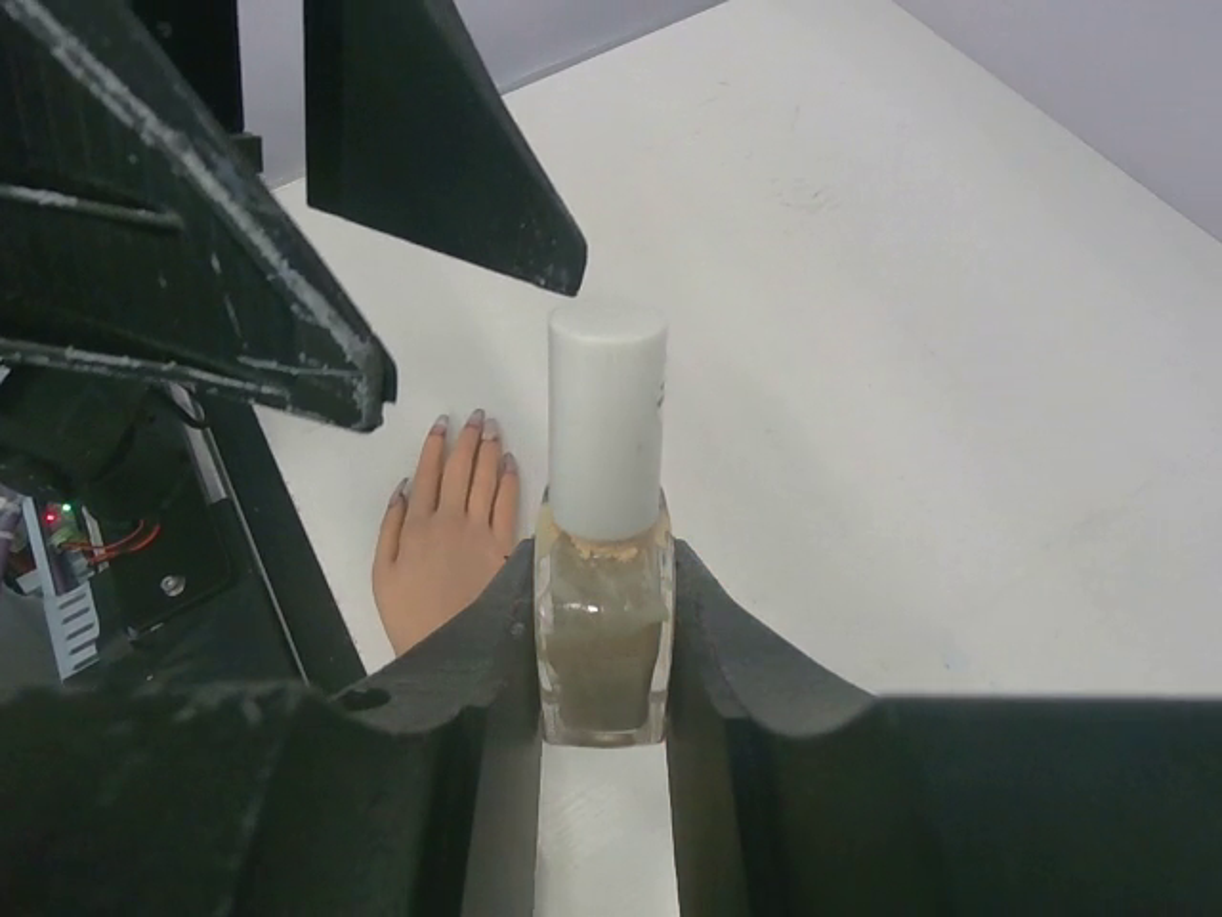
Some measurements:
What's the biggest dimension of the white cap located at 608,409? Answer: 3.3 cm
Estimate, in the real 3D scene, the distance from the white cap located at 608,409 to the nail polish bottle located at 606,608. Answer: 2.9 cm
The white cap located at 608,409 width? Answer: 1.6 cm
